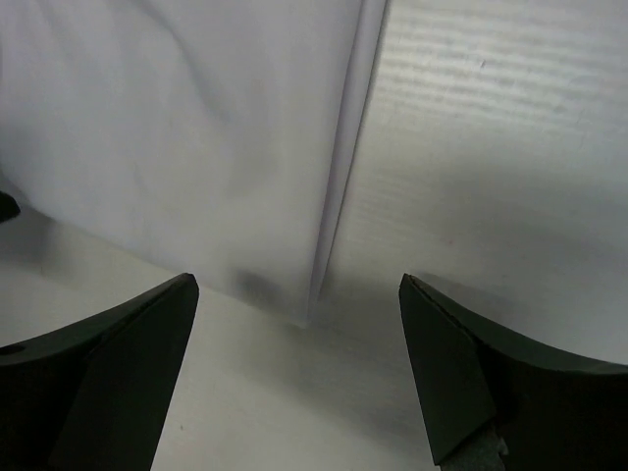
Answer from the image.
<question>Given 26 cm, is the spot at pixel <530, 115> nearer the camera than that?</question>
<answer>Yes</answer>
